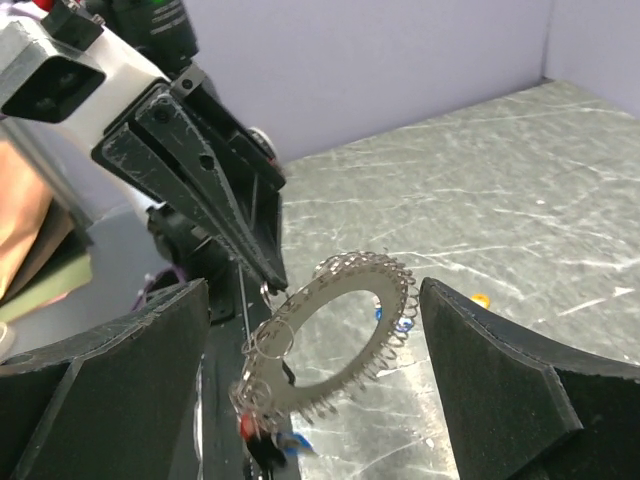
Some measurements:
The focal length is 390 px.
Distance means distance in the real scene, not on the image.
Let me check the distance from the spot at pixel (625, 329) to the spot at pixel (371, 159).
=> ~48.6 centimetres.
What's the distance to the spot at pixel (341, 22) from the camera position?
=> ~70.2 centimetres.
Depth of the spot at pixel (308, 103) minus depth of the spot at pixel (534, 451)?
=> ~71.5 centimetres.
How far does the camera sit from the spot at pixel (371, 159)?
=> ~76.5 centimetres.
What's the z-distance of the spot at pixel (279, 330) from the camera?
=> ~21.9 centimetres.
Report the depth value at the spot at pixel (625, 329).
=> ~43.0 centimetres.
